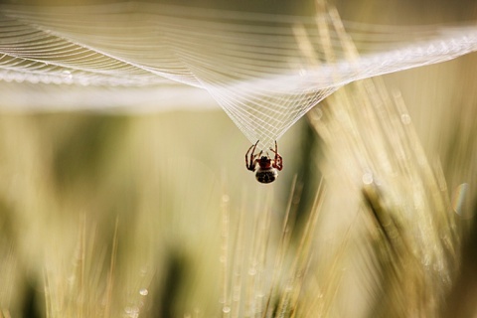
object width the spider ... 12 millimeters
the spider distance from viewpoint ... 248 millimeters
